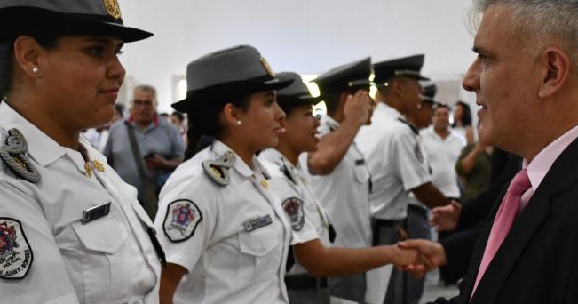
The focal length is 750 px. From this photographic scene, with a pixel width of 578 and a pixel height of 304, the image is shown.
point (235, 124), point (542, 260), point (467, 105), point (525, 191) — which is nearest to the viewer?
point (542, 260)

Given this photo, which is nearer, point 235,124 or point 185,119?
point 235,124

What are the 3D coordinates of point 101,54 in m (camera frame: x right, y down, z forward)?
(-0.39, -0.20, 1.58)

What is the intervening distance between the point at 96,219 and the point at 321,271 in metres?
1.39

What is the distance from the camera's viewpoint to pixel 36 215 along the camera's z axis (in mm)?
1388

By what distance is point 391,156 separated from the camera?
14.5 ft

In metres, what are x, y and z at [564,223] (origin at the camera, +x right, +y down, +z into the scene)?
(0.40, 0.10, 1.06)

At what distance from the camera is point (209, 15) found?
11484mm

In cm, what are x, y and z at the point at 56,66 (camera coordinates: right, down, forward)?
(-46, -17, 151)

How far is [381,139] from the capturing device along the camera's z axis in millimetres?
4453

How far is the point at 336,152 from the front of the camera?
3797 mm

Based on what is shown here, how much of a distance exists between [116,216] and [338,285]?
8.20 feet

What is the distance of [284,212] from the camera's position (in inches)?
101

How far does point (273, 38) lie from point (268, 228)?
912 cm

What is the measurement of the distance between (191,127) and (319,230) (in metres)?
0.80

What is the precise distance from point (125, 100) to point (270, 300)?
10.0 meters

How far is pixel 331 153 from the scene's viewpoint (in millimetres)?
3808

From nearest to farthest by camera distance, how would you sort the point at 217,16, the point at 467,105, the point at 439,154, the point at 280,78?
1. the point at 280,78
2. the point at 439,154
3. the point at 467,105
4. the point at 217,16

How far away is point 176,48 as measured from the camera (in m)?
11.6

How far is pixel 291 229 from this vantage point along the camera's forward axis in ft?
8.51

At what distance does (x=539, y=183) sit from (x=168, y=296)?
118cm

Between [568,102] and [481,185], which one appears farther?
[481,185]

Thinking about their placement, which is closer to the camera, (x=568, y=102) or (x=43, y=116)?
(x=568, y=102)
